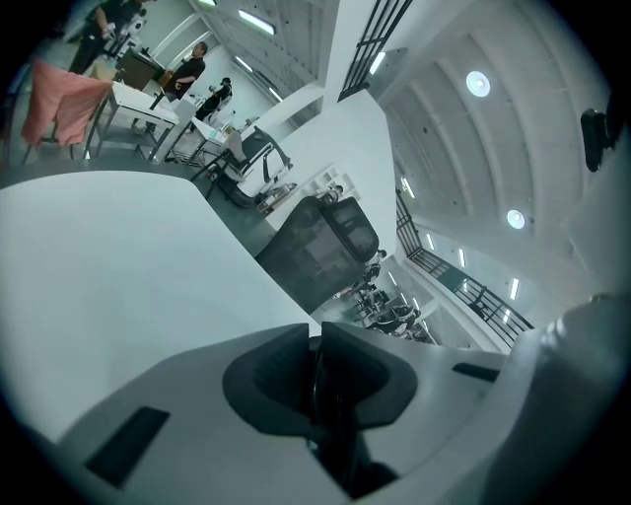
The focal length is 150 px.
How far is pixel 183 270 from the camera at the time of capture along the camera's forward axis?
222 millimetres

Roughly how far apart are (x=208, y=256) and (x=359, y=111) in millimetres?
4263

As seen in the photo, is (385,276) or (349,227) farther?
(385,276)

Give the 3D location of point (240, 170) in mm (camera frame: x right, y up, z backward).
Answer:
(-1046, 1113, -1868)

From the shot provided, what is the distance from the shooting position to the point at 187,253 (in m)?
0.25

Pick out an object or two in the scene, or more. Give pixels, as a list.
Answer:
- thin dark side handle (321,398)

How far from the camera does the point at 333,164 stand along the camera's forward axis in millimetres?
3089

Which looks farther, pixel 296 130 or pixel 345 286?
pixel 296 130

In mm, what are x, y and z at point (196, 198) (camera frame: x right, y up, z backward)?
(-328, 139, -346)

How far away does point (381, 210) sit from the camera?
3.51 meters

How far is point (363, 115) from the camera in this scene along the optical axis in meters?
2.75

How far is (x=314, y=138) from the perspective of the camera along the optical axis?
292.6 centimetres

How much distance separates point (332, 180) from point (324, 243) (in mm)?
2845

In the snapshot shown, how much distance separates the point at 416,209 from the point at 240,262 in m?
9.54

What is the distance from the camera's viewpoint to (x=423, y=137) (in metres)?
4.28

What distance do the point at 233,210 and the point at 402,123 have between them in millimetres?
7215

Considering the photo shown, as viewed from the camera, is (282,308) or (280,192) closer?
(282,308)

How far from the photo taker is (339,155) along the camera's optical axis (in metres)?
3.04
